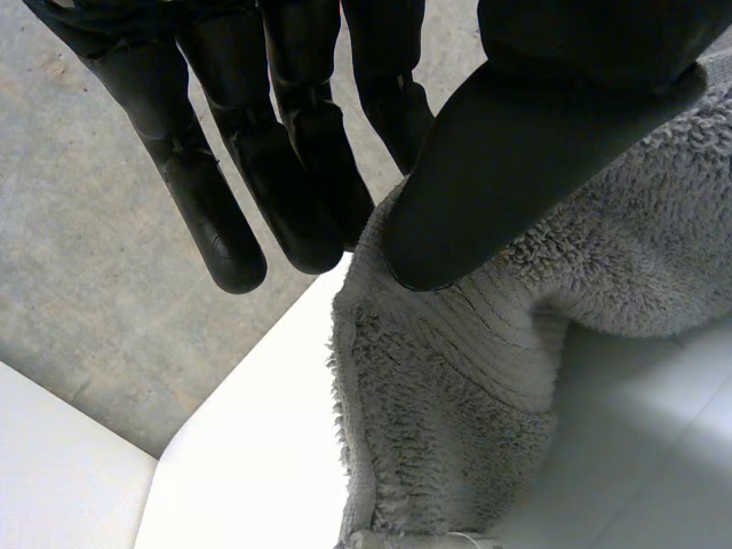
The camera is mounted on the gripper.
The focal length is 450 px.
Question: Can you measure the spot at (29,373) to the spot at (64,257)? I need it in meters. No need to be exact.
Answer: 0.16 m

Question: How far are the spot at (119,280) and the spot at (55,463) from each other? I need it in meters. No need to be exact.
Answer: 0.23 m

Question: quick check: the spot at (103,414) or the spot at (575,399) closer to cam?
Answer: the spot at (575,399)

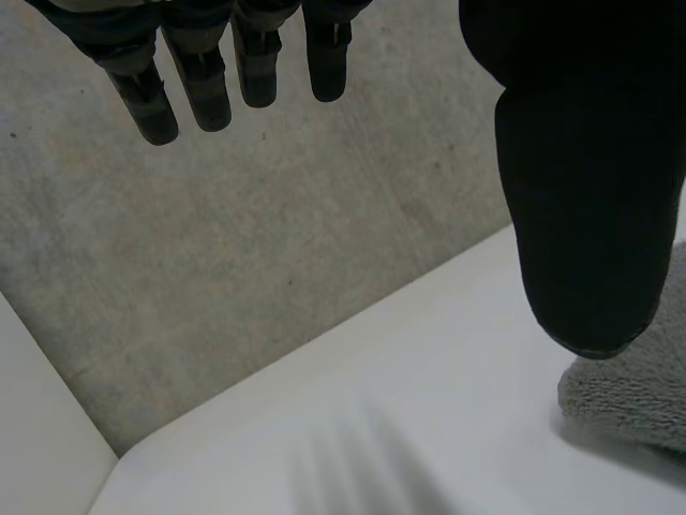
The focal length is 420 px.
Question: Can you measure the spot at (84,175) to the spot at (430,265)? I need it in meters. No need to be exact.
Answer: 0.55 m

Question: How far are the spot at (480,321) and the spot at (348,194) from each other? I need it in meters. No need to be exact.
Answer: 0.31 m

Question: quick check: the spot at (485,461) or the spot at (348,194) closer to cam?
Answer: the spot at (485,461)

